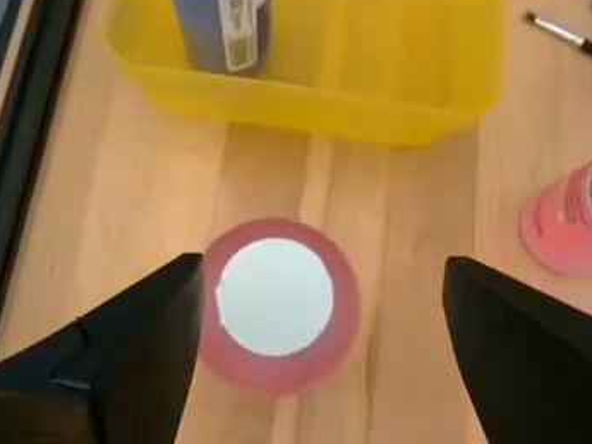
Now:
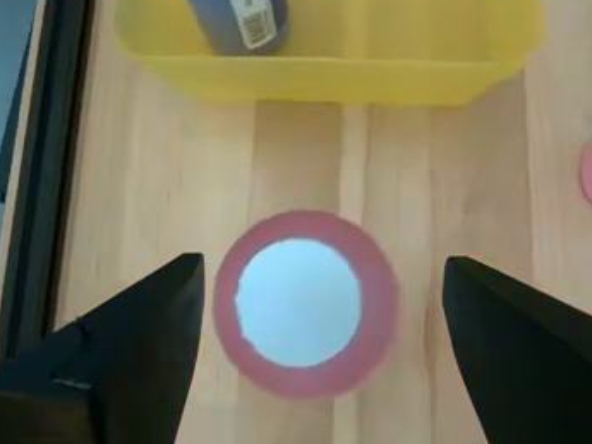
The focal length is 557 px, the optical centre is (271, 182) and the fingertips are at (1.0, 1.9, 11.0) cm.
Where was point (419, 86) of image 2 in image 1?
[384, 124]
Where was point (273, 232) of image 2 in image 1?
[253, 234]
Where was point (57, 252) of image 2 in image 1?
[11, 254]
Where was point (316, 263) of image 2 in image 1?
[294, 262]
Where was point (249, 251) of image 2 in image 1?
[231, 248]
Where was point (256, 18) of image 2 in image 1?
[242, 41]
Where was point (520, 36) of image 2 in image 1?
[481, 90]
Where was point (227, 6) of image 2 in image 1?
[217, 26]
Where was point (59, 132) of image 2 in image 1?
[31, 129]
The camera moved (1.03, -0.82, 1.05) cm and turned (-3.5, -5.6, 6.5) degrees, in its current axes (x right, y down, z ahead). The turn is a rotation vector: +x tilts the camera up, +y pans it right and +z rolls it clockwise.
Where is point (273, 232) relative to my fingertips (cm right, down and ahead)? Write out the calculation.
Same point in image 1: (253, 234)
Lens distortion: small
Without the rotation = (253, 234) rotated by (3.5, 5.6, -6.5) degrees = (311, 199)
Shift in x = 311 - 273 = 38 px
Pixels from centre = 311 - 271 = 40 px
Depth = (focal length · move right - pixels from centre · move ahead) / shift = (557 · 1.03 - 40 · 1.05) / 38 = (573.71 - 42) / 38 = 531.71 / 38 = 14.0 cm
Right of the camera = (x - centre x) · depth / focal length = (273 - 271) · 14.0 / 557 = 0.1 cm
Down from the camera = (y - centre y) · depth / focal length = (232 - 182) · 14.0 / 557 = 1.3 cm
From the fingertips = (right, down, depth) - fingertips = (0.1, 1.3, 14.0) - (1.0, 1.9, 11.0) = (-0.9, -0.6, 3.0) cm
Would closing now pinch that exact spot? no
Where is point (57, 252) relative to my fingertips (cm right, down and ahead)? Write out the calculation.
Same point in image 1: (11, 254)
Lens distortion: small
Without the rotation = (11, 254) rotated by (3.5, 5.6, -6.5) degrees = (83, 242)
Shift in x = 83 - 57 = 26 px
Pixels from centre = 83 - 271 = -188 px
Depth = (focal length · move right - pixels from centre · move ahead) / shift = (557 · 1.03 - (-188) · 1.05) / 26 = (573.71 - (-197.4)) / 26 = 771.11 / 26 = 29.7 cm
Right of the camera = (x - centre x) · depth / focal length = (57 - 271) · 29.7 / 557 = -11.4 cm
Down from the camera = (y - centre y) · depth / focal length = (252 - 182) · 29.7 / 557 = 3.7 cm
From the fingertips = (right, down, depth) - fingertips = (-11.4, 3.7, 29.7) - (1.0, 1.9, 11.0) = (-12.4, 1.8, 18.7) cm
Would closing now pinch that exact spot? no
